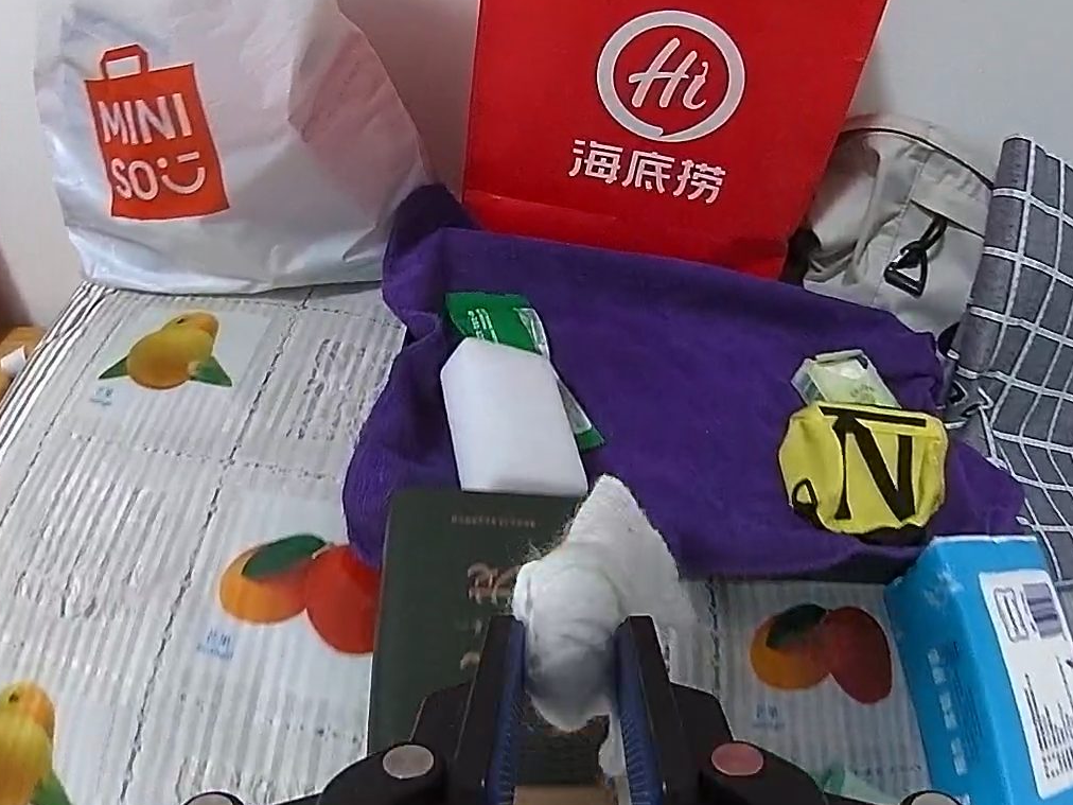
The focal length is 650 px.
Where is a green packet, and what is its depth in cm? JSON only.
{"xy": [504, 319], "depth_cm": 37.4}
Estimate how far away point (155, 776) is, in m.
0.203
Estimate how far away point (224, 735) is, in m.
0.222
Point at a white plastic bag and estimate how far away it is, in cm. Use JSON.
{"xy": [233, 142], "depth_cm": 26.0}
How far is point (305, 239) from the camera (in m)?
0.339
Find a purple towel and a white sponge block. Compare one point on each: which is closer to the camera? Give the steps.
Purple towel: at (681, 359), depth ≈ 39.9 cm
White sponge block: at (510, 430), depth ≈ 28.4 cm
Compare the depths: 28.4 < 39.9
Answer: white sponge block
